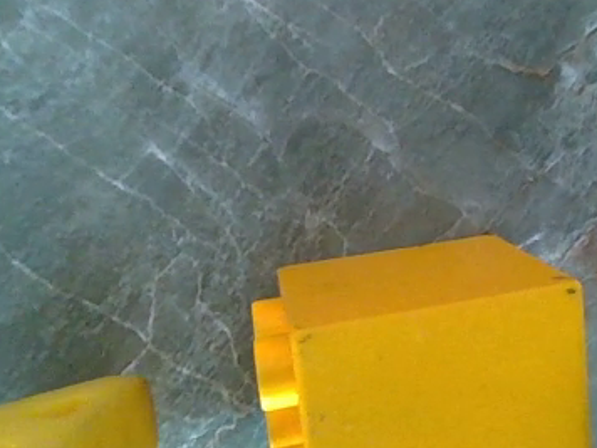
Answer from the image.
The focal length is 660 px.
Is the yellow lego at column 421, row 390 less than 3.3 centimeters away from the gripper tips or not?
Yes.
